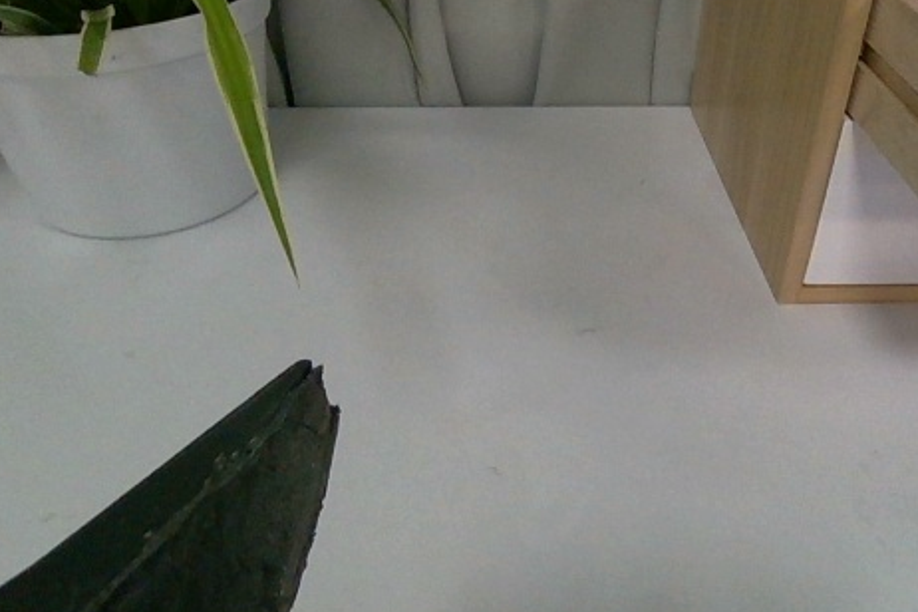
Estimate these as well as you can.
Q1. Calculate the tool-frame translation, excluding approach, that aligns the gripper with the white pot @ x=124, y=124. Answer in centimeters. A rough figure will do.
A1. 25 cm to the left / 9 cm down

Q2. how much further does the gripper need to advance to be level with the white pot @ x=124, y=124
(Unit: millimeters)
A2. 314 mm

